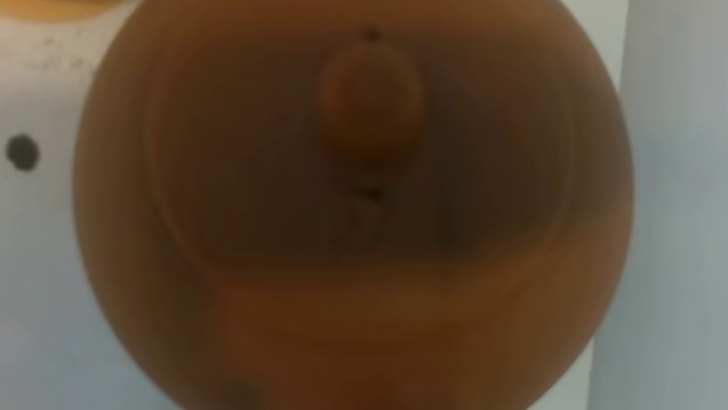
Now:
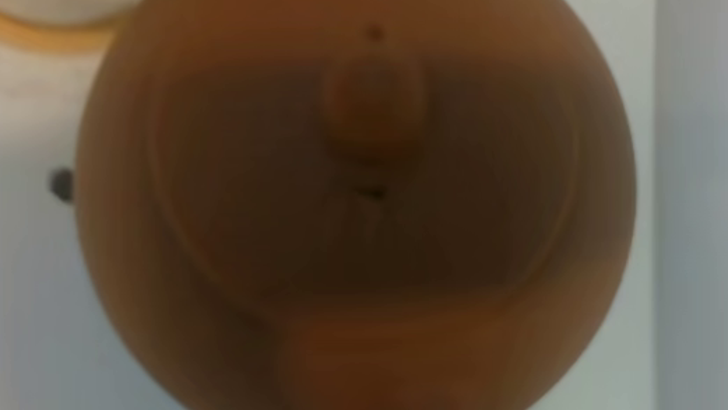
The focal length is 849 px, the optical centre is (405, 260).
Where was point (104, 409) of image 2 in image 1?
[37, 385]
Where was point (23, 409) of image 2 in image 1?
out of view
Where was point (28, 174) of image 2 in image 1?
out of view
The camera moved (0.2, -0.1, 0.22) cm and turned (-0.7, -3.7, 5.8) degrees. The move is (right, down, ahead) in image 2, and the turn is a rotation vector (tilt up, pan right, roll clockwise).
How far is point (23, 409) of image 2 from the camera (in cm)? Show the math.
Match in image 1: out of view, so can't triangulate
Estimated depth: about 20.2 cm
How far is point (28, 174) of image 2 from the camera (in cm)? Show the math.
Match in image 1: out of view, so can't triangulate
Estimated depth: about 19.8 cm
